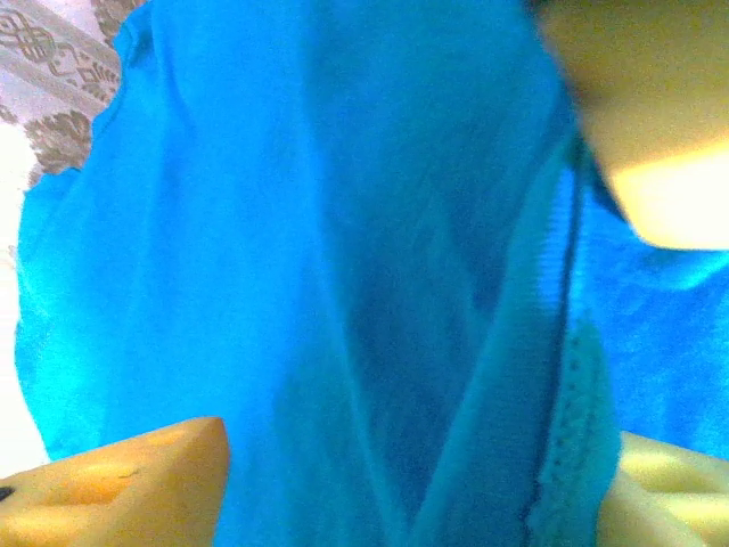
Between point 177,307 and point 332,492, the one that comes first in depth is point 332,492.
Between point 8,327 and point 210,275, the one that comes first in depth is point 210,275.
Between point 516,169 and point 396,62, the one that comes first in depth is point 516,169.
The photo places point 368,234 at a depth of 0.20 m.
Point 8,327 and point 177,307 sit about 0.29 m from each other.
